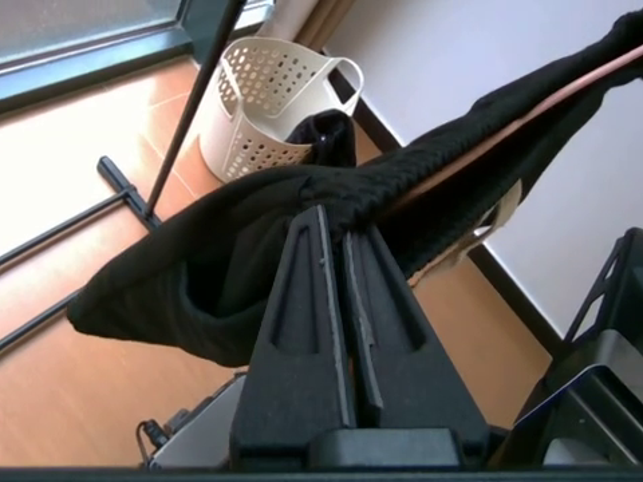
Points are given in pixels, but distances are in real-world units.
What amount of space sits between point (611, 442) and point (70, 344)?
0.991m

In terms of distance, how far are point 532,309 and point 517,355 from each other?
0.601ft

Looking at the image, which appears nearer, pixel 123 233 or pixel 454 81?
pixel 123 233

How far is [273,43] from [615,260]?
3.610ft

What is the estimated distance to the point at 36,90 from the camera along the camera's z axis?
1115 mm

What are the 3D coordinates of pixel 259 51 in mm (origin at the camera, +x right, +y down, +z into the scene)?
(-192, -574, 1302)

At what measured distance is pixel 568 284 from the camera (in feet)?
5.251

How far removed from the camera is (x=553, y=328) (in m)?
1.691

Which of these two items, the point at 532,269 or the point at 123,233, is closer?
the point at 123,233

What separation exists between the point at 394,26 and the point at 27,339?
1524 millimetres

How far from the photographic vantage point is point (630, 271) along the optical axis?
0.500 metres

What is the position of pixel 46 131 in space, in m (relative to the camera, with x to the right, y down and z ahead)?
(-0.739, -0.293, 1.118)

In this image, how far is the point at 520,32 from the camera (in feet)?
4.442

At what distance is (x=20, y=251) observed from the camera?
96.3cm

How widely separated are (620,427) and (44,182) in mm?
1217

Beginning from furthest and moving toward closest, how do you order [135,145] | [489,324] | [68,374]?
[489,324], [135,145], [68,374]

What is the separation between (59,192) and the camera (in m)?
1.071

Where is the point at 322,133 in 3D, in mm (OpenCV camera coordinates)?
(-3, -312, 1254)

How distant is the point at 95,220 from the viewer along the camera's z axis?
108.8 centimetres

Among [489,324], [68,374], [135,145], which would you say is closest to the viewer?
[68,374]

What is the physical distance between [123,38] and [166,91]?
204 mm

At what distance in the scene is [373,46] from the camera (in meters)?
1.698
